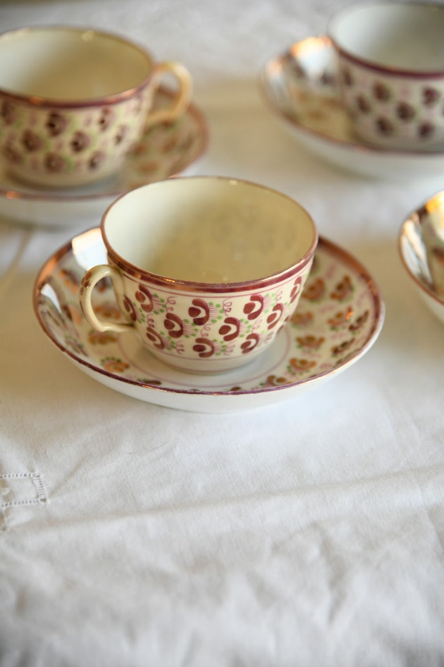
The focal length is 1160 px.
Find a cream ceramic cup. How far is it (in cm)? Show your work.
Pixel: (203, 268)
Endpoints: (81, 290), (315, 248)
Span in pixels = √((315 − 81)² + (290 − 248)²) = 238 px
True span ≈ 9.4 cm
Distance = focal length × true span / span in pixels = 1160 × 9.4 / 238 = 45.8 cm
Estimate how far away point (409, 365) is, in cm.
46.7
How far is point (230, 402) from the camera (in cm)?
41.8
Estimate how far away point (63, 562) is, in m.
0.382
